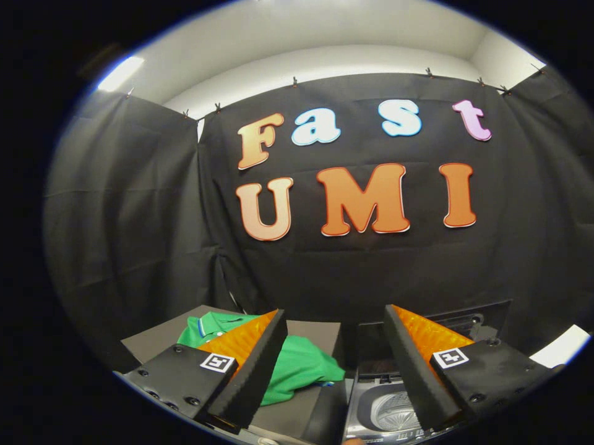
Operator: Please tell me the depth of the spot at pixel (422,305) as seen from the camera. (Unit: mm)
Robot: About 718 millimeters.
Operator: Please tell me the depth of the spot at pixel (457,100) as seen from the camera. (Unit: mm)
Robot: About 595 millimeters.
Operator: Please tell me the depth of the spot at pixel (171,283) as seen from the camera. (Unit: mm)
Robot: About 757 millimeters.
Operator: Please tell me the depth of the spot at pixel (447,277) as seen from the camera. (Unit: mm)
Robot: About 678 millimeters.
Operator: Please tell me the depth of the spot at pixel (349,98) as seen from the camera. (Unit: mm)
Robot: About 814 millimeters.
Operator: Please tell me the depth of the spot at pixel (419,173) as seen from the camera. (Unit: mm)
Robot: About 719 millimeters.
